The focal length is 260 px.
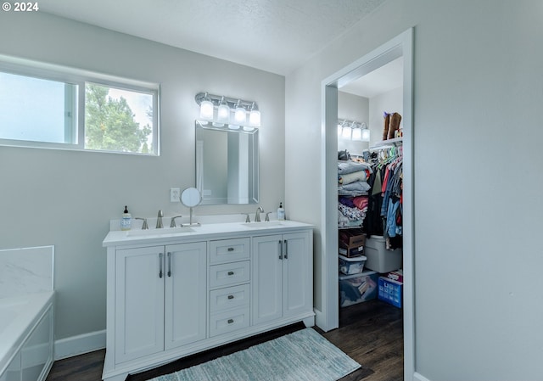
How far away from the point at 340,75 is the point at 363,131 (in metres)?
1.59

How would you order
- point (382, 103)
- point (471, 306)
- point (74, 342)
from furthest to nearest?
point (382, 103) > point (74, 342) > point (471, 306)

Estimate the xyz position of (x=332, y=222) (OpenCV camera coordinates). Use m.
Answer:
(0.54, 0.29, 2.31)

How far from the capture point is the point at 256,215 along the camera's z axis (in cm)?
260

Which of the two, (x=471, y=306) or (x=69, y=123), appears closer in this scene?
(x=471, y=306)

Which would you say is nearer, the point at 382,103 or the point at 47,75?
the point at 47,75

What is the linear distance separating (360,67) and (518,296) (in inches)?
65.9

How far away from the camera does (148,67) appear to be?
222cm

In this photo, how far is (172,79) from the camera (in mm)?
2318

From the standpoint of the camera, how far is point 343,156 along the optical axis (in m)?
3.04

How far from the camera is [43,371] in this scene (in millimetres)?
1644

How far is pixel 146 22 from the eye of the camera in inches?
78.2

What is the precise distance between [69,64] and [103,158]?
72 cm

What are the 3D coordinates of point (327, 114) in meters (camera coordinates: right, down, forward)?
(0.50, -0.67, 2.29)

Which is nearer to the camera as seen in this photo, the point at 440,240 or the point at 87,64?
the point at 440,240

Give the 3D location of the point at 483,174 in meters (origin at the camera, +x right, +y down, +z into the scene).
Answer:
(1.03, -0.08, 1.27)

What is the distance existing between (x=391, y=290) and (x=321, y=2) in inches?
107

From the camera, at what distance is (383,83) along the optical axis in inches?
125

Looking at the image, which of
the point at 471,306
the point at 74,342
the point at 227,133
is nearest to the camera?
the point at 471,306

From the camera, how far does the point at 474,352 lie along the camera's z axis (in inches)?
51.4

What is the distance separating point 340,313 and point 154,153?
2.33 m

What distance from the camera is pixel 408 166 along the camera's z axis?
1596 mm

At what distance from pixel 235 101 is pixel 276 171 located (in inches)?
32.6
